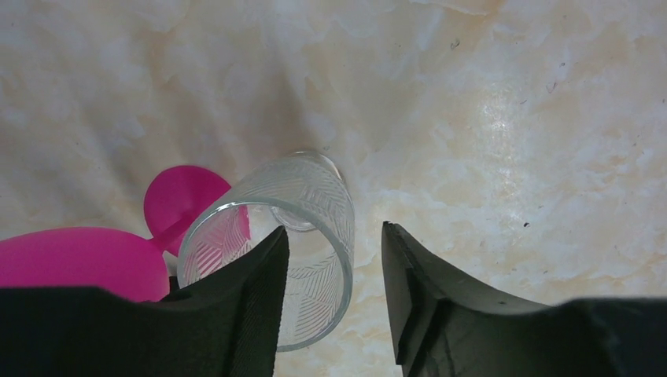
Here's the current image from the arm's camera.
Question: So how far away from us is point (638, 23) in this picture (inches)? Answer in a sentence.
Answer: Seen from the camera, point (638, 23) lies at a depth of 7.6 in.

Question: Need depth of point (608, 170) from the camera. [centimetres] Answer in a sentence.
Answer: The range from the camera to point (608, 170) is 21.8 cm.

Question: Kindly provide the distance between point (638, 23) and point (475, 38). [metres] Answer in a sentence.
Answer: The direct distance between point (638, 23) and point (475, 38) works out to 0.091 m.

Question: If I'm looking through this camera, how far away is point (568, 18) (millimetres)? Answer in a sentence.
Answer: From the lens, point (568, 18) is about 194 mm away.

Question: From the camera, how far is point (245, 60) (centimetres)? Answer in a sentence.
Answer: Point (245, 60) is at a depth of 21.3 cm.

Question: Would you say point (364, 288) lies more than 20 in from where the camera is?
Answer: No

